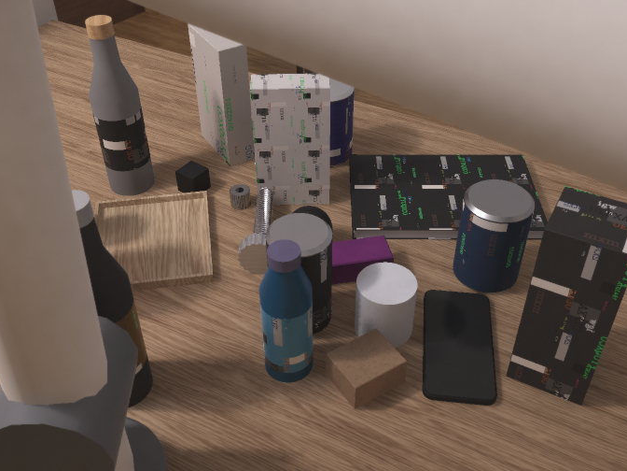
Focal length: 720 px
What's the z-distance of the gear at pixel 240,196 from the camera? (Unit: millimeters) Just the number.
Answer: 915
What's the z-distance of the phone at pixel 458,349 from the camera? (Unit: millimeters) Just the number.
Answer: 738
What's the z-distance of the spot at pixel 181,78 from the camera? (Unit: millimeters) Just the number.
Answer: 1200
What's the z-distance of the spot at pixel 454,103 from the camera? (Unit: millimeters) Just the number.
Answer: 237
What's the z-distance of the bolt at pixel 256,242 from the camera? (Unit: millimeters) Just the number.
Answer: 810
